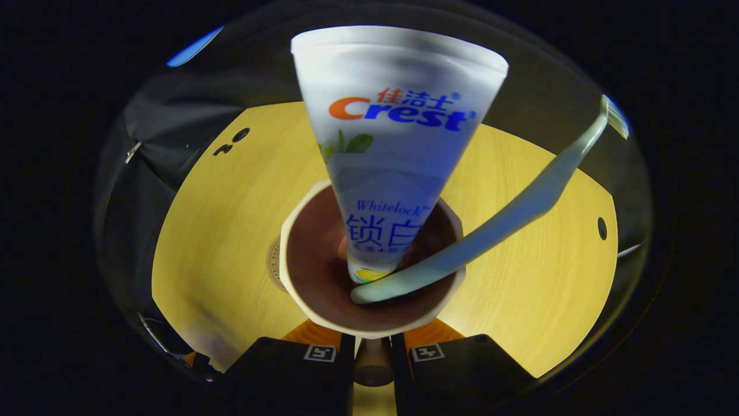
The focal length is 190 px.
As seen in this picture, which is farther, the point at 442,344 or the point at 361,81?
the point at 442,344

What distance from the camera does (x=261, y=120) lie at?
0.38 metres

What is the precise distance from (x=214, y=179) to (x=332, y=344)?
16.53 inches

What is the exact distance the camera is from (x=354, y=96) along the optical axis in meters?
0.04

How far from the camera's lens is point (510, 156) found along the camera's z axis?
24.2 cm

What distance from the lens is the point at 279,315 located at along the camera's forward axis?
179mm

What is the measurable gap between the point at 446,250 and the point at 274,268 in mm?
216

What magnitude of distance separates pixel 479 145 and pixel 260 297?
0.42 m

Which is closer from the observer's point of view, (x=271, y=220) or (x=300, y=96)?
(x=271, y=220)

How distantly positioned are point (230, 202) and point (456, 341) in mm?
361

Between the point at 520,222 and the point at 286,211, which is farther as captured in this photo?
the point at 286,211

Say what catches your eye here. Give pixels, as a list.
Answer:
- cup (369,272)

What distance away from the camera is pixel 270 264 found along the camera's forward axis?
21.0 centimetres

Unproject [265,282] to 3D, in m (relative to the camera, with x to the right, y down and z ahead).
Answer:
(-0.136, 0.109, 0.200)

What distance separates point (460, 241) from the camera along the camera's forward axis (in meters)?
0.07

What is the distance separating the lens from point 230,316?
0.18 m

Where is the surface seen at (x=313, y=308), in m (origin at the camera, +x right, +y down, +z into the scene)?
(-0.026, 0.052, 0.073)

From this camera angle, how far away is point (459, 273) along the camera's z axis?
0.07 m
